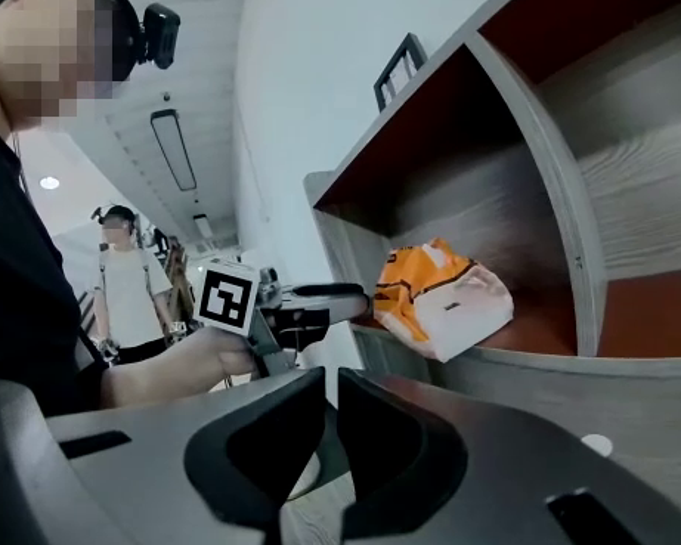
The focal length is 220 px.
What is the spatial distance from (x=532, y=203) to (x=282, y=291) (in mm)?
315

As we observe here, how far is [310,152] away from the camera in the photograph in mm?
581

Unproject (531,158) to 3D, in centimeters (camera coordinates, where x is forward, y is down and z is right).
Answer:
(17.5, -11.6, 19.9)

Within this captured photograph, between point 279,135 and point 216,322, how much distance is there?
2.647 ft

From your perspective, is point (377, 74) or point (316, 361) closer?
point (377, 74)

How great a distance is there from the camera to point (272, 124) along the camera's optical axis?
803mm

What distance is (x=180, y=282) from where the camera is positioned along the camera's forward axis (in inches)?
128.06

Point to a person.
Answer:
[126,288]

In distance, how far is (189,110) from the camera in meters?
1.454

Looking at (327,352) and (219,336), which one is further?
(327,352)

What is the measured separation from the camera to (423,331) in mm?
175

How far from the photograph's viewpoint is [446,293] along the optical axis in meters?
0.189

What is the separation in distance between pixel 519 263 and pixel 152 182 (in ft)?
11.000

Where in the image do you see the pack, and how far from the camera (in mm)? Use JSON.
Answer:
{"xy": [443, 302], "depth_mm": 185}

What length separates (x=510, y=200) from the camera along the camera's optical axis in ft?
0.692

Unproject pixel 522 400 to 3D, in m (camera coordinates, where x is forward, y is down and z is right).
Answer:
(0.248, 0.188, 0.263)

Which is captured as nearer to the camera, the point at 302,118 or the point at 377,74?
the point at 377,74

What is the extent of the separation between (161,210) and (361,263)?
12.204ft

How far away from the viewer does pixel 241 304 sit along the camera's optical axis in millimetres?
214
